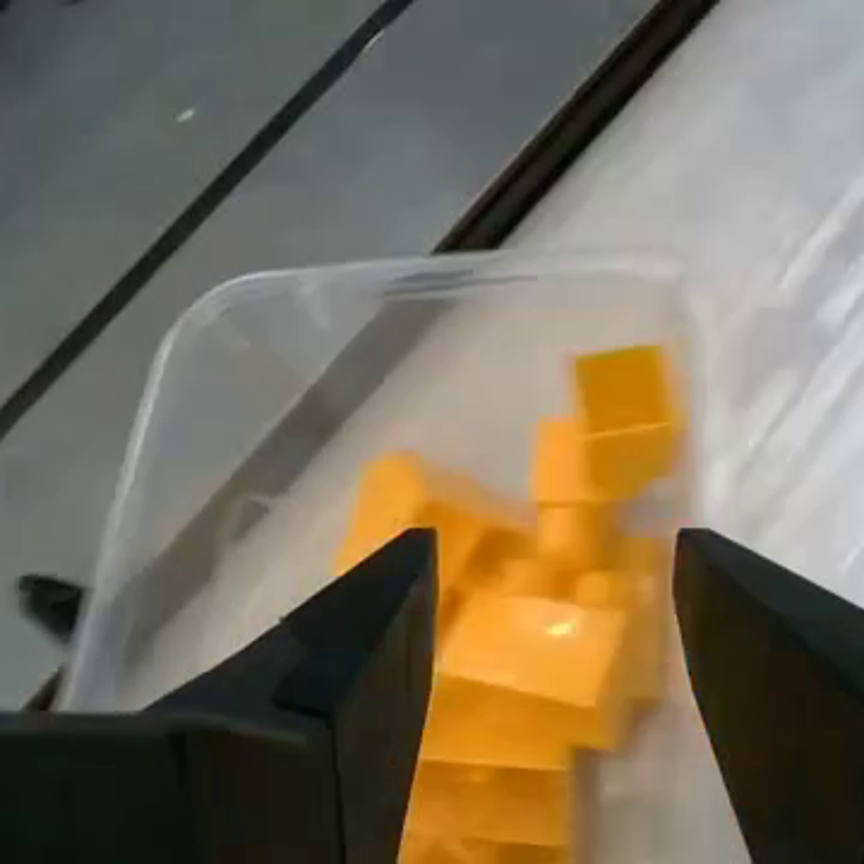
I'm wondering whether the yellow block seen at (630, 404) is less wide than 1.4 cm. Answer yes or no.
No
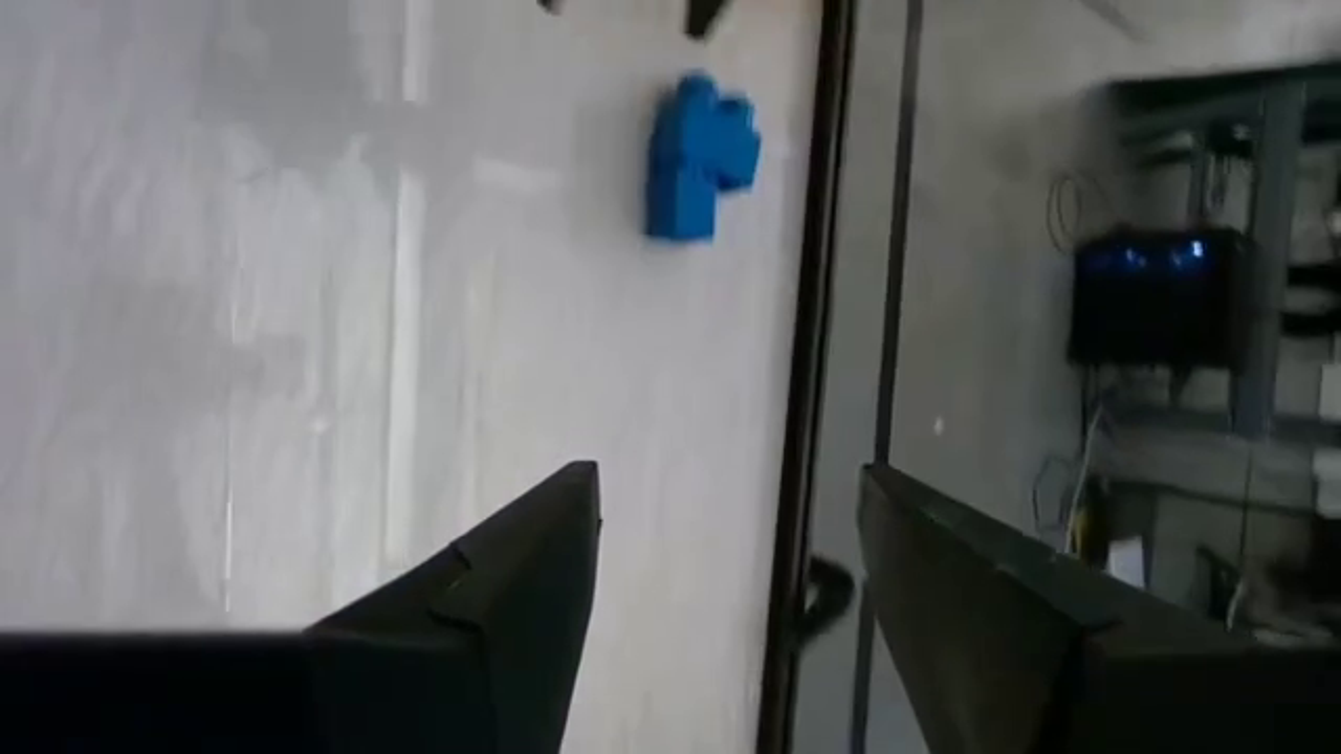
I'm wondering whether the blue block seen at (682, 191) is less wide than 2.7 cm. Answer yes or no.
No
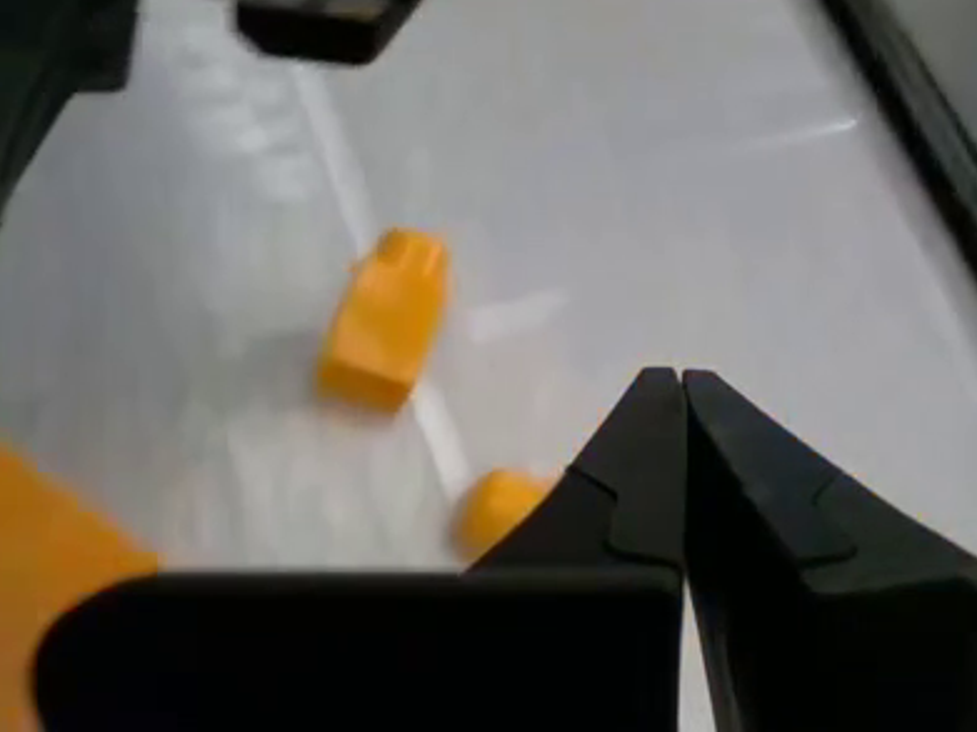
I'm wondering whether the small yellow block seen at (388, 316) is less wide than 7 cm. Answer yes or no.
Yes
